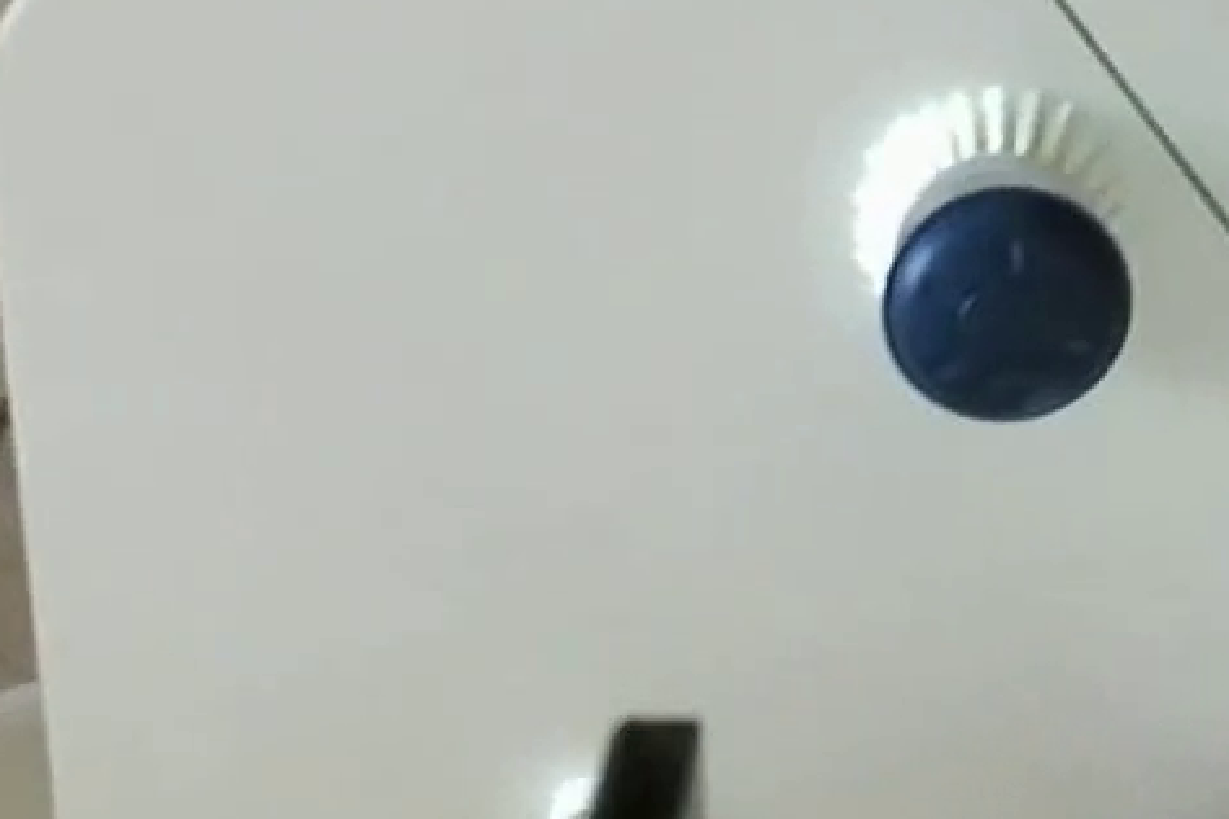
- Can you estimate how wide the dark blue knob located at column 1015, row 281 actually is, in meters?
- Around 0.058 meters, I'd say.
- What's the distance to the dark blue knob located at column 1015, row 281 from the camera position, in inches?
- I'd estimate 17.0 inches.
